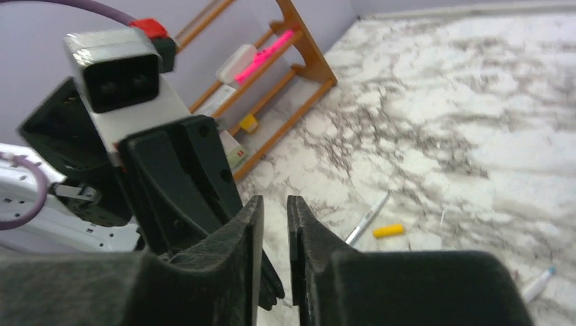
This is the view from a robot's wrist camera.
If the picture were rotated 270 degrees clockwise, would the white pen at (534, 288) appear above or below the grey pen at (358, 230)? Above
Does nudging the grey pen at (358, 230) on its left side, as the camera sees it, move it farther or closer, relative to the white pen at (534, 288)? Closer
